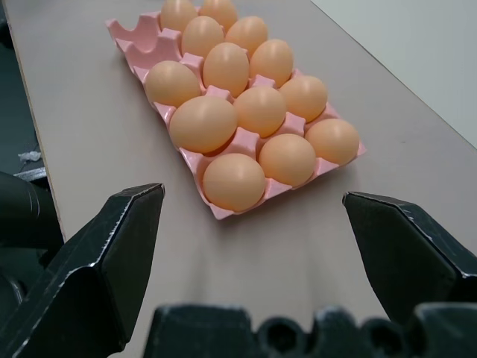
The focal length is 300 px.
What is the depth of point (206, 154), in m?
0.204
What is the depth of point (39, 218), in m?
0.440
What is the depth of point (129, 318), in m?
0.067
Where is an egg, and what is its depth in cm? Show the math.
Pixel: (234, 182)
Edge pixels: (205, 172), (263, 191)
Apparent span = sqrt((263 - 205)**2 + (191 - 172)**2) = 61 px
Real span ~ 4.0 cm
Depth = focal length * real span / apparent span = 300 * 4.0 / 61 = 19.7 cm
